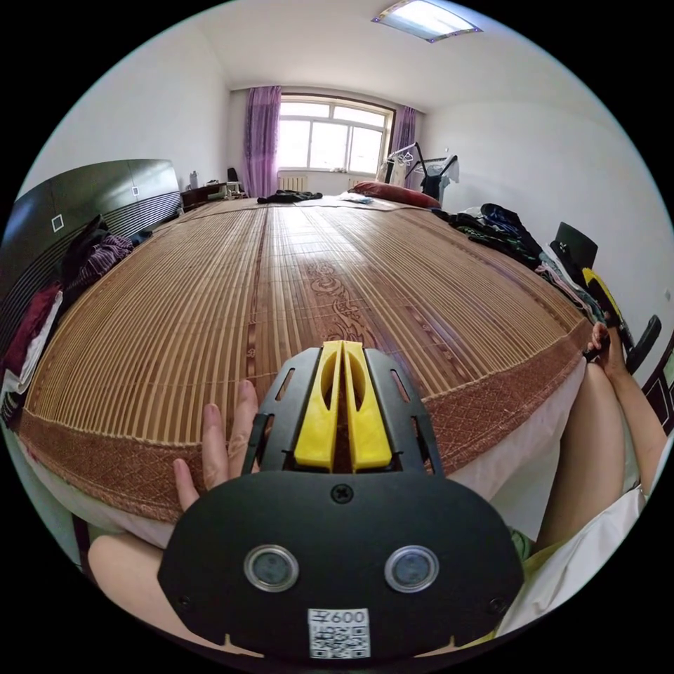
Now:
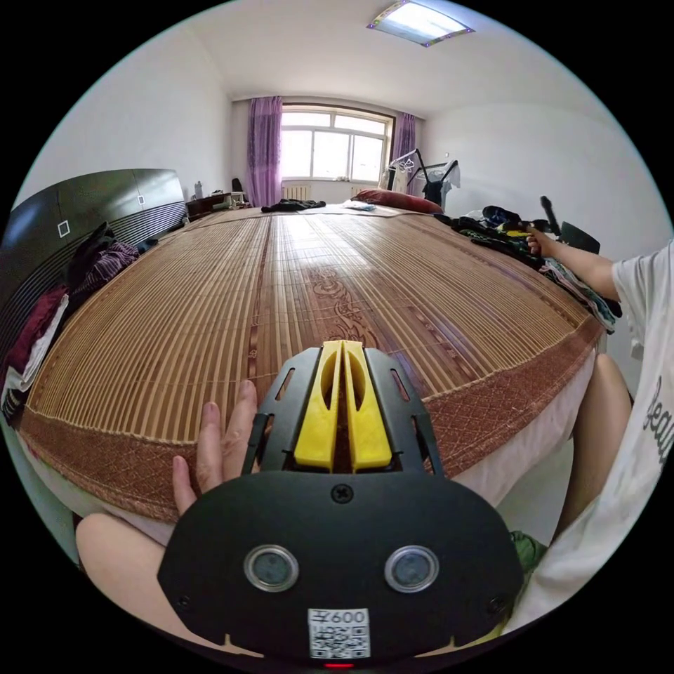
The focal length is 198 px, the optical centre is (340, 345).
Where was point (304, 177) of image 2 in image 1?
[301, 167]
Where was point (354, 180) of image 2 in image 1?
[352, 172]
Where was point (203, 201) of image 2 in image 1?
[198, 191]
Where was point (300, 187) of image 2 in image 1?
[297, 177]
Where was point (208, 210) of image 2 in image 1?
[202, 200]
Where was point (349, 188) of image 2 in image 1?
[346, 180]
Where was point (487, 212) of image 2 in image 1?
[485, 209]
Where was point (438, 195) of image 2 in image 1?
[436, 189]
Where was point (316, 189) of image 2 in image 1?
[312, 180]
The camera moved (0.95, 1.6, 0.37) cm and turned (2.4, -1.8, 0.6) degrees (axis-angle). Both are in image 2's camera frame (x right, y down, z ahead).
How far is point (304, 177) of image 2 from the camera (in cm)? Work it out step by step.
Same point in image 1: (301, 167)
Lens distortion: too large to triangulate
Estimated depth ≈ 509.0 cm
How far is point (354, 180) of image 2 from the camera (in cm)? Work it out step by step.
Same point in image 1: (352, 172)
Lens distortion: too large to triangulate
Estimated depth ≈ 547.0 cm
